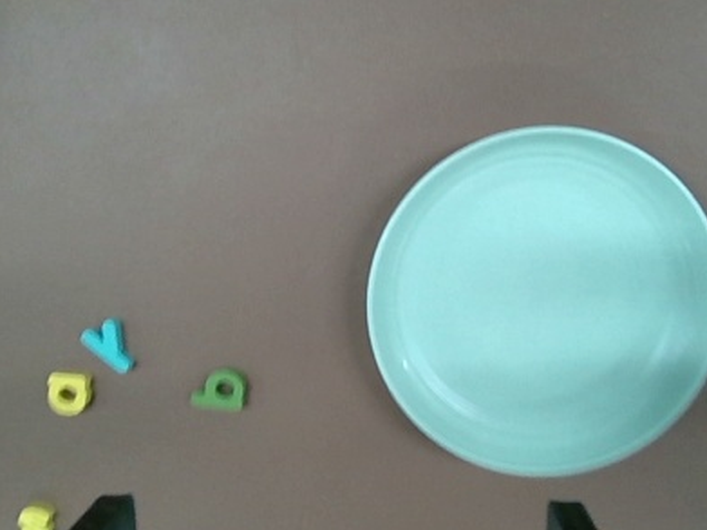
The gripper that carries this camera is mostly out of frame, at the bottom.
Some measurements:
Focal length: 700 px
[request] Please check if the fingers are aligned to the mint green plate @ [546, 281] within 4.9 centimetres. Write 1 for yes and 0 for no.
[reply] 0
